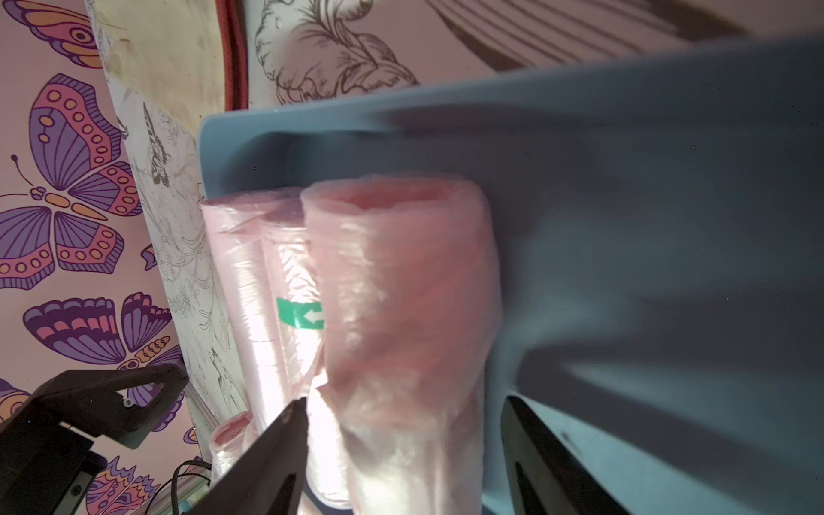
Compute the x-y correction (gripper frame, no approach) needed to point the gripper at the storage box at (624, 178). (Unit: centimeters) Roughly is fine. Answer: right: 5 and up: 7
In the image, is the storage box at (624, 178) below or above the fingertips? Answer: above
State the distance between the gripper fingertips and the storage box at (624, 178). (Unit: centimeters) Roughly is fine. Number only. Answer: 9
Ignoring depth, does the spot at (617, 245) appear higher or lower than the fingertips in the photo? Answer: higher
